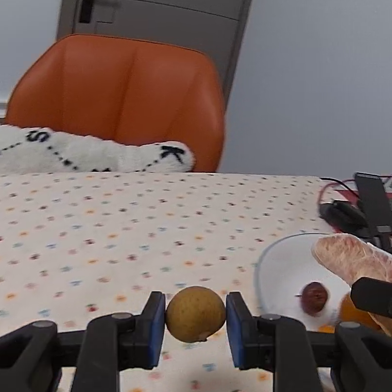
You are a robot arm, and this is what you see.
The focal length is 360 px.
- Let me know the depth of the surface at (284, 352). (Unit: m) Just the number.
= 0.083
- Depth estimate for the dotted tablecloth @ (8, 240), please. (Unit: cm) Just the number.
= 30.8
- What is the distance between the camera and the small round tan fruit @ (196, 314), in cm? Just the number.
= 14.2
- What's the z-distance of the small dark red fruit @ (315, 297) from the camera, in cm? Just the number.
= 28.5
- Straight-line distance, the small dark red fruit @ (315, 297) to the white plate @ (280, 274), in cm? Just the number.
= 3.8
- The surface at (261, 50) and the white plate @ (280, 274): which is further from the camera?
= surface at (261, 50)
